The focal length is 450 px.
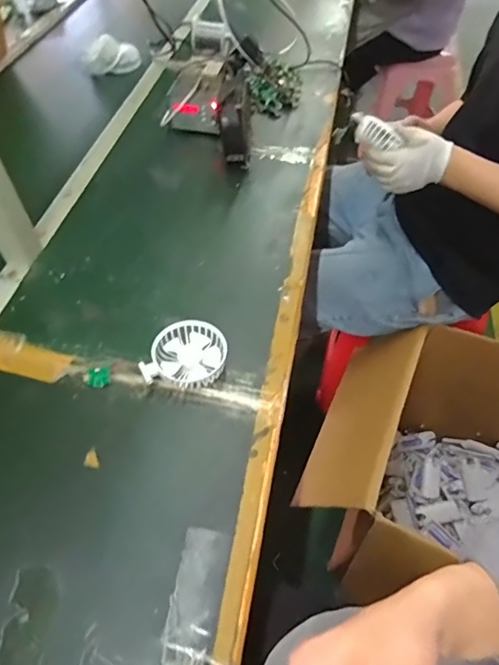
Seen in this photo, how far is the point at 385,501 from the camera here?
1073 millimetres

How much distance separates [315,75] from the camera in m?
1.034

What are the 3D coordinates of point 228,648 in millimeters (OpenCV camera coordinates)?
(-19, 281, 405)

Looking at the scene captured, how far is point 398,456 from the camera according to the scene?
1.142 metres

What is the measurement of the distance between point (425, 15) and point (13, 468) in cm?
177.4

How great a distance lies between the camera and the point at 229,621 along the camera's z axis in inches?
16.42

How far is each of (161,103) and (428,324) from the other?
0.668 metres

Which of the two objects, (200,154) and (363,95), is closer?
(200,154)

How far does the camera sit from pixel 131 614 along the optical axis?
42.9 cm

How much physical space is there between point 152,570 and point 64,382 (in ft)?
0.794

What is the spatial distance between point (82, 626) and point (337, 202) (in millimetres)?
859

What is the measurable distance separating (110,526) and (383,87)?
1.889 m

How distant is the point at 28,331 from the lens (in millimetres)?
602

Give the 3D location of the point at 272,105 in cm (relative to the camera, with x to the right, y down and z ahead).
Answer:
(4.6, -46.4, 92.7)

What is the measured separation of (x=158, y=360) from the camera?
55.6 cm

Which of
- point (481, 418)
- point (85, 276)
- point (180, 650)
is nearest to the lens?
point (180, 650)

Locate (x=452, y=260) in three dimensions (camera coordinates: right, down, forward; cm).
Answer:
(38.9, -13.9, 87.2)

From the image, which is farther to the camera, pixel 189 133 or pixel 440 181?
pixel 189 133

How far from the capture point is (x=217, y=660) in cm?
39.8

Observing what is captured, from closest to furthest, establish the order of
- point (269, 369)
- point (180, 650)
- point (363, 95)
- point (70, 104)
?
point (180, 650), point (269, 369), point (70, 104), point (363, 95)

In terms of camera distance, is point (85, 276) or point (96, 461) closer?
point (96, 461)

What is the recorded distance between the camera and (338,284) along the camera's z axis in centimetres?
84.8

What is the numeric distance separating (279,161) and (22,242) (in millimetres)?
458
